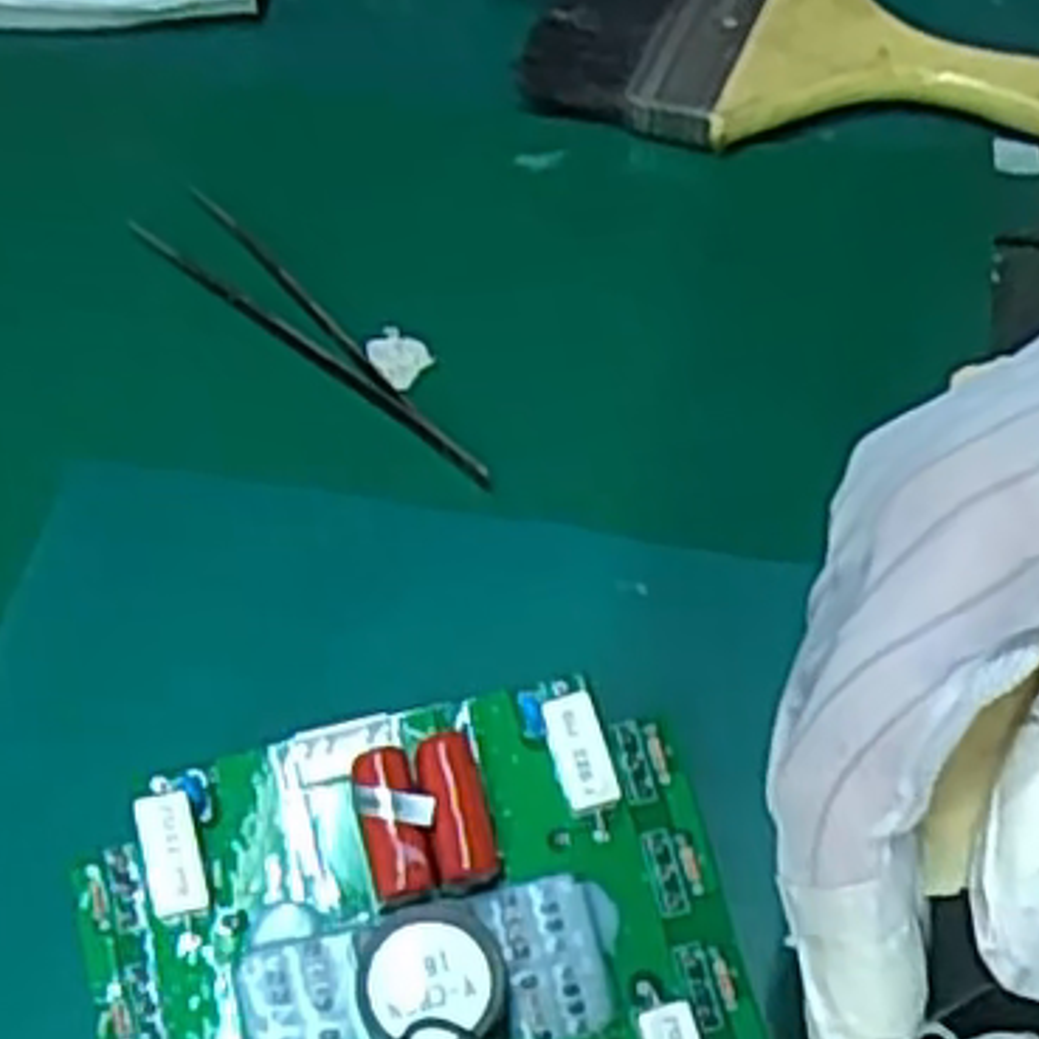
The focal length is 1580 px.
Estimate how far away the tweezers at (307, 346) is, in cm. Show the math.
Edge pixels: (135, 224), (490, 489)
Actual size across the line of sight ~ 11.6 cm
Apparent size = sqrt((490 - 135)**2 + (489 - 224)**2) = 443 px
Depth = focal length * actual size / apparent size = 1580 * 11.6 / 443 = 41.4 cm
